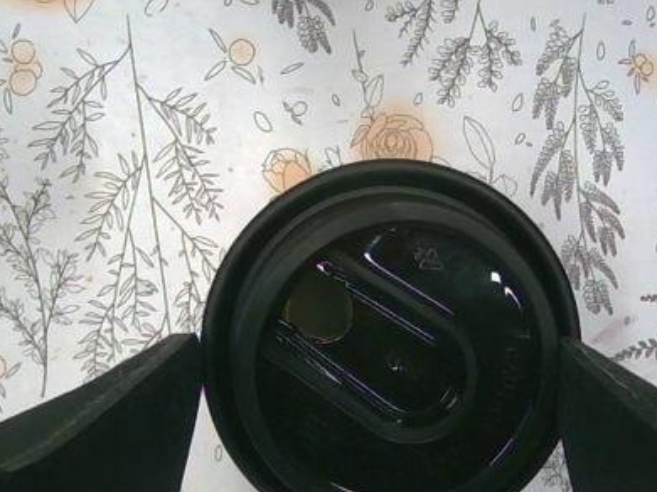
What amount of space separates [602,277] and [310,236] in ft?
0.490

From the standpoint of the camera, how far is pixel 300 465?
0.465 ft

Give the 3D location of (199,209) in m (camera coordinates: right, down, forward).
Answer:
(-0.046, -0.013, 0.243)

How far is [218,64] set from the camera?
9.51 inches

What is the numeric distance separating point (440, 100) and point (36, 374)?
0.177m

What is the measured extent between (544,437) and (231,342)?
7.2 centimetres

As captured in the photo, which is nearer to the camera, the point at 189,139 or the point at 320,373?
the point at 320,373

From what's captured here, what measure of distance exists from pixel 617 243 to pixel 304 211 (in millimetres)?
147

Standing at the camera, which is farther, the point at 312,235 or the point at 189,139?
the point at 189,139

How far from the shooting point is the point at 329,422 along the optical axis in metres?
0.142

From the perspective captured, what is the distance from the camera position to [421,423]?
14.1 centimetres

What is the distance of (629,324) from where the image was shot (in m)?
0.242

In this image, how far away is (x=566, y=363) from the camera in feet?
0.438

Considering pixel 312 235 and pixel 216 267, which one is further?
pixel 216 267

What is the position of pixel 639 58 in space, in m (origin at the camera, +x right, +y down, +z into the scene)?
(0.116, -0.070, 0.240)

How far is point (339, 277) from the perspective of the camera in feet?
0.457

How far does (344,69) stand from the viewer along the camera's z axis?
0.241 meters

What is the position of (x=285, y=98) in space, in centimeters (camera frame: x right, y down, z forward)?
(-1.5, -5.3, 24.2)

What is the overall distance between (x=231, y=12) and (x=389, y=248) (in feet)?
0.458

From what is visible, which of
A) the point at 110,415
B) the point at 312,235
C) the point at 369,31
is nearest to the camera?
the point at 110,415

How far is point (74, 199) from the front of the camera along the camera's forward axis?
243mm

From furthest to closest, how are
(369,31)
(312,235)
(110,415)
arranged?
(369,31) → (312,235) → (110,415)

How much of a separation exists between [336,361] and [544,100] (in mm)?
149
